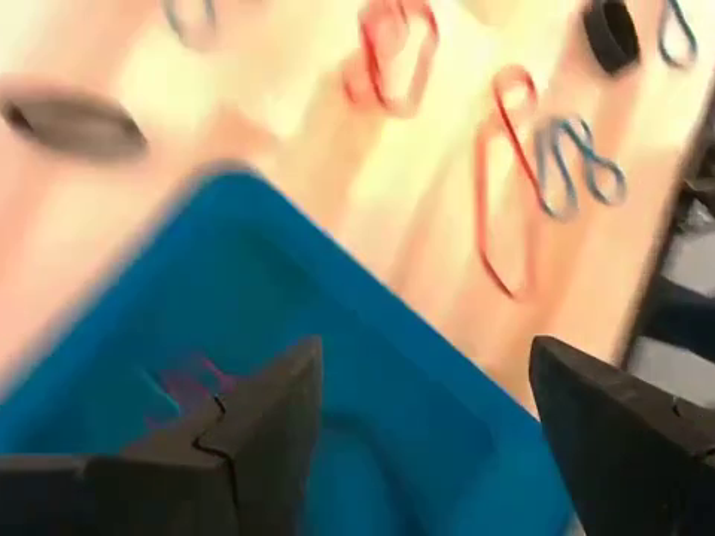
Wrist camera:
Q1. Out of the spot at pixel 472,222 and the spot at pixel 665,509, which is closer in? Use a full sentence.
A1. In the depth comparison of the spot at pixel 472,222 and the spot at pixel 665,509, the closer one is the spot at pixel 665,509.

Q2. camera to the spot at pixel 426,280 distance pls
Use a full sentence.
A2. The spot at pixel 426,280 is at a depth of 30.1 cm.

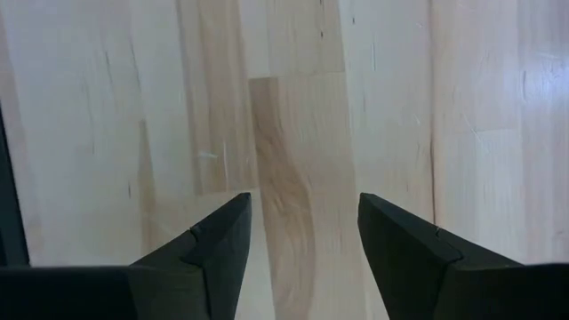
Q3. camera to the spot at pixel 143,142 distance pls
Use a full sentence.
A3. The spot at pixel 143,142 is at a depth of 11.9 cm.

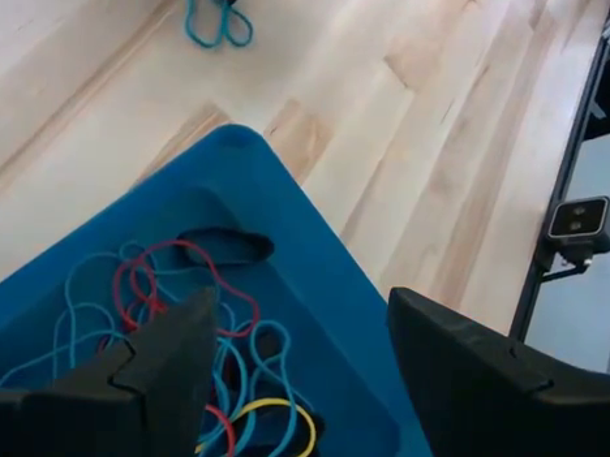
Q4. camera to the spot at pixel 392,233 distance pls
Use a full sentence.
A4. The spot at pixel 392,233 is at a depth of 33.2 cm.

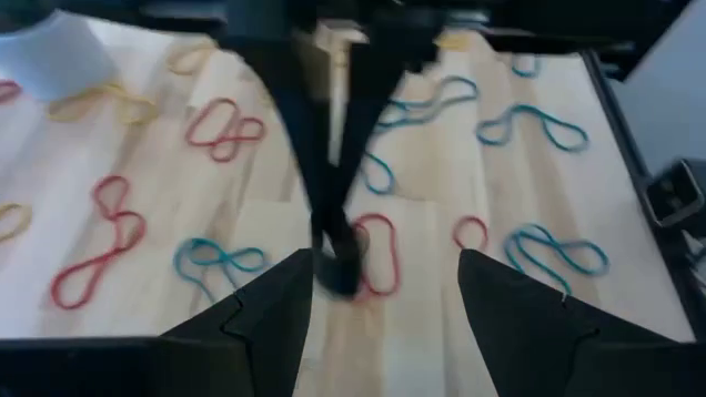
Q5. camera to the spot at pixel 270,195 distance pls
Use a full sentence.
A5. The spot at pixel 270,195 is at a depth of 32.6 cm.

